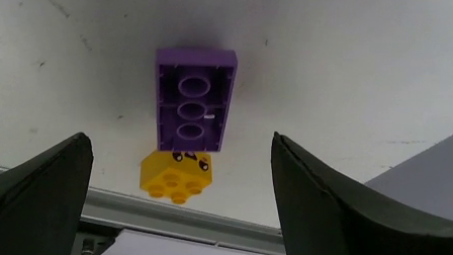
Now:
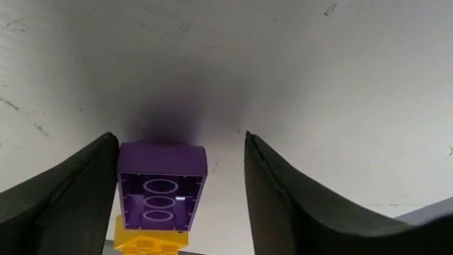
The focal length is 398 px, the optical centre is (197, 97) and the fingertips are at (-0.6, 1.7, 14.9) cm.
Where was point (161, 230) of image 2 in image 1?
[192, 152]
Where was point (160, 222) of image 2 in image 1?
[191, 141]
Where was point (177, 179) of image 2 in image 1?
[210, 74]
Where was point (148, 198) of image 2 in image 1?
[181, 105]
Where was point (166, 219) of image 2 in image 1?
[197, 136]
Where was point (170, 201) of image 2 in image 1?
[202, 109]
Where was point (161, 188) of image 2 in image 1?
[194, 90]
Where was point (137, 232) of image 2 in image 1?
[167, 157]
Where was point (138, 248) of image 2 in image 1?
[164, 185]
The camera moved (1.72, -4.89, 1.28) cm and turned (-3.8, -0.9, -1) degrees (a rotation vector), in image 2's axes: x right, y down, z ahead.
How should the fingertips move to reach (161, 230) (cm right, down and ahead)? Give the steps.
Match in image 1: (192, 152)
Lens distortion: small
Without the rotation = (192, 152) rotated by (3.8, 0.9, 1) degrees = (198, 125)
Shift in y = 125 - 230 = -105 px
Pixels from centre = 125 - 97 = 28 px
Depth = (focal length * move down - pixels from centre * move ahead) / shift = (398 * (-4.89) - 28 * 1.28) / (-105) = (-1946.22 - 35.84) / (-105) = -1982.06 / (-105) = 18.9 cm
Right of the camera = (x - centre x) * depth / focal length = (161 - 197) * 18.9 / 398 = -1.7 cm
Down from the camera = (y - centre y) * depth / focal length = (230 - 97) * 18.9 / 398 = 6.3 cm
Offset = (right, down, depth) - fingertips = (-1.7, 6.3, 18.9) - (-0.6, 1.7, 14.9) = (-1.1, 4.6, 4.0) cm
If I closed now, would that point be between the fingertips? no
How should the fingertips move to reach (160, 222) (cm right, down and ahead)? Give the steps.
Match in image 1: (191, 141)
Lens distortion: small
Without the rotation = (191, 141) rotated by (3.8, 0.9, 1) degrees = (197, 114)
Shift in y = 114 - 222 = -108 px
Pixels from centre = 114 - 97 = 17 px
Depth = (focal length * move down - pixels from centre * move ahead) / shift = (398 * (-4.89) - 17 * 1.28) / (-108) = (-1946.22 - 21.76) / (-108) = -1967.98 / (-108) = 18.2 cm
Right of the camera = (x - centre x) * depth / focal length = (160 - 197) * 18.2 / 398 = -1.7 cm
Down from the camera = (y - centre y) * depth / focal length = (222 - 97) * 18.2 / 398 = 5.7 cm
Offset = (right, down, depth) - fingertips = (-1.7, 5.7, 18.2) - (-0.6, 1.7, 14.9) = (-1.1, 4.0, 3.3) cm
If I closed now, would that point be between the fingertips? no
